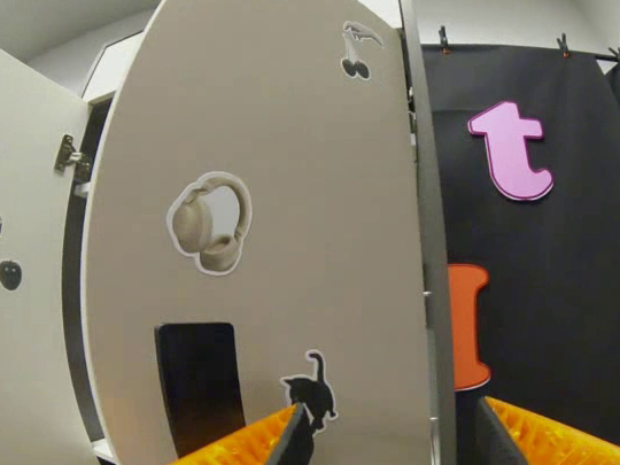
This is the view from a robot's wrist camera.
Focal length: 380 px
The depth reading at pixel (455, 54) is eight hundred fifty-two millimetres.
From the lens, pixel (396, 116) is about three hundred twelve millimetres away.
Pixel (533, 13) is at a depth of one thousand two hundred eighty-two millimetres.
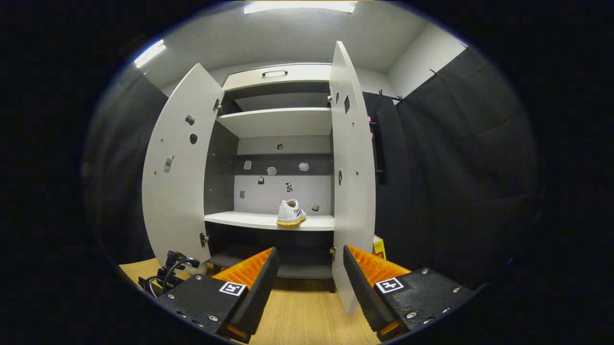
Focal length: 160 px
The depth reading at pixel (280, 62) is one thousand six hundred seven millimetres.
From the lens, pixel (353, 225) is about two hundred forty-two millimetres away.
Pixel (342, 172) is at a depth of three hundred forty-four millimetres.
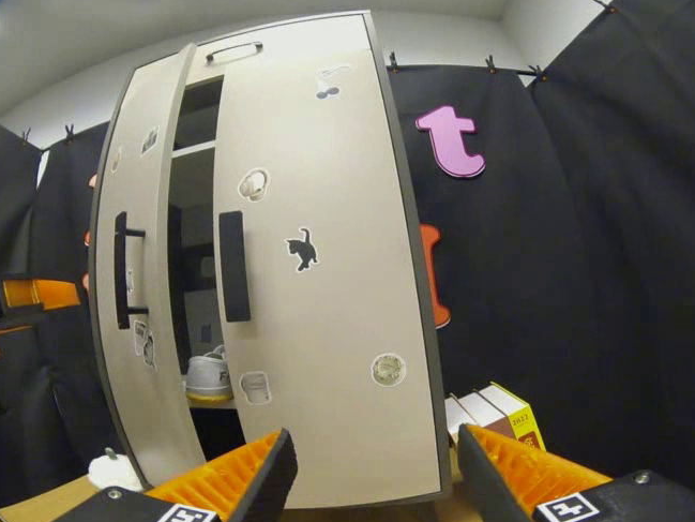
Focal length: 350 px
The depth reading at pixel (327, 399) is four hundred nine millimetres.
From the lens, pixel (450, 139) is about nine hundred forty-nine millimetres away.
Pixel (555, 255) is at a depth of eight hundred forty-three millimetres.
